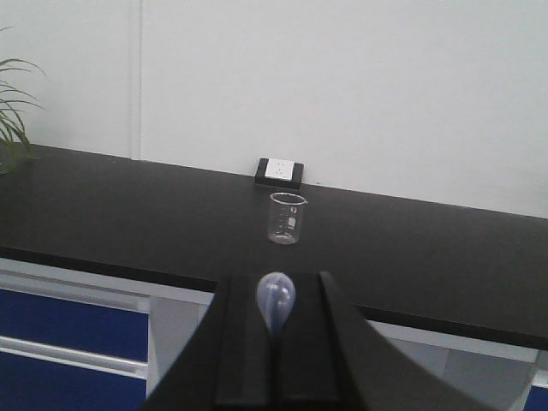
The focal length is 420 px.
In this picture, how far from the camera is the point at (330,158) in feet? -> 4.6 feet.
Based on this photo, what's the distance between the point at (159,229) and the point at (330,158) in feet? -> 2.2 feet.
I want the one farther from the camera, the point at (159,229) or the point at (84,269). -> The point at (159,229).
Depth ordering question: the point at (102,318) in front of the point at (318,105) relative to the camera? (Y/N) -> Y.
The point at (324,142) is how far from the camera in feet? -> 4.5 feet.
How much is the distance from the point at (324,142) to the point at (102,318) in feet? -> 2.8 feet.
